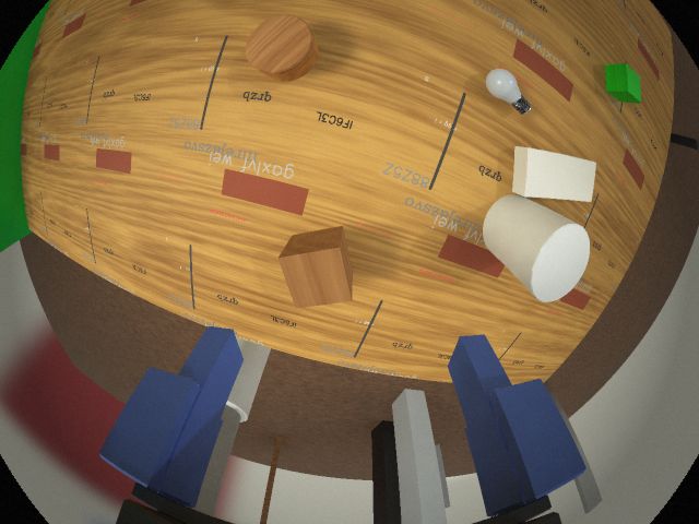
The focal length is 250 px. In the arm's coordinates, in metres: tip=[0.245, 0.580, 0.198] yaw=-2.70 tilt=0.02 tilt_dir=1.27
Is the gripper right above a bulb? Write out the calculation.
Bulb: pixel (507, 90)
Going straight down, the gripper lands at: (350, 246)
Offset right in the picture ≈ 0.111 m
Offset up in the picture ≈ 0.146 m
Picture right, in the arm's axes = (cos(yaw), sin(yaw)) = (cos(-2.70), sin(-2.70)) = (-0.904, -0.427)
Picture up, in the arm's axes = (-sin(yaw), cos(yaw)) = (0.427, -0.904)
Move = offset right × picture right + offset up × picture up = 0.111 × (-0.904, -0.427) + 0.146 × (0.427, -0.904) = (-0.038, -0.179) m
New position = tip + move = (0.245, 0.580) + (-0.038, -0.179) = (0.207, 0.401) m
Distance to move = √((-0.038)² + (-0.179)²) = 0.183 m
Lined up (within 0.02 m)? 0.183 ≥ 0.02, so no
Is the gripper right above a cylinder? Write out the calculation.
Cylinder: pixel (536, 246)
Going straight down, the gripper lands at: (350, 246)
Offset right in the picture ≈ 0.121 m
Offset up in the picture ≈ 0.041 m
Picture right, in the arm's axes = (cos(yaw), sin(yaw)) = (cos(-2.70), sin(-2.70)) = (-0.904, -0.427)
Picture up, in the arm's axes = (-sin(yaw), cos(yaw)) = (0.427, -0.904)
Move = offset right × picture right + offset up × picture up = 0.121 × (-0.904, -0.427) + 0.041 × (0.427, -0.904) = (-0.092, -0.089) m
New position = tip + move = (0.245, 0.580) + (-0.092, -0.089) = (0.153, 0.491) m
Distance to move = √((-0.092)² + (-0.089)²) = 0.128 m
Lined up (within 0.02 m)? 0.128 ≥ 0.02, so no
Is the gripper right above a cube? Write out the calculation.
Cube: pixel (318, 268)
Going straight down, the gripper lands at: (350, 246)
Offset right in the picture ≈ -0.022 m
Offset up in the picture ≈ 0.003 m
Picture right, in the arm's axes = (cos(yaw), sin(yaw)) = (cos(-2.70), sin(-2.70)) = (-0.904, -0.427)
Picture up, in the arm's axes = (-sin(yaw), cos(yaw)) = (0.427, -0.904)
Move = offset right × picture right + offset up × picture up = -0.022 × (-0.904, -0.427) + 0.003 × (0.427, -0.904) = (0.021, 0.007) m
New position = tip + move = (0.245, 0.580) + (0.021, 0.007) = (0.266, 0.587) m
Distance to move = √(0.021² + 0.007²) = 0.022 m
Lined up (within 0.02 m)? 0.022 ≥ 0.02, so no
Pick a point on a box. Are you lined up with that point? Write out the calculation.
Box: pixel (553, 175)
Going straight down, the gripper lands at: (350, 246)
Offset right in the picture ≈ 0.173 m
Offset up in the picture ≈ 0.088 m
Picture right, in the arm's axes = (cos(yaw), sin(yaw)) = (cos(-2.70), sin(-2.70)) = (-0.904, -0.427)
Picture up, in the arm's axes = (-sin(yaw), cos(yaw)) = (0.427, -0.904)
Move = offset right × picture right + offset up × picture up = 0.173 × (-0.904, -0.427) + 0.088 × (0.427, -0.904) = (-0.119, -0.153) m
New position = tip + move = (0.245, 0.580) + (-0.119, -0.153) = (0.126, 0.427) m
Distance to move = √((-0.119)² + (-0.153)²) = 0.194 m
Lined up (within 0.02 m)? 0.194 ≥ 0.02, so no
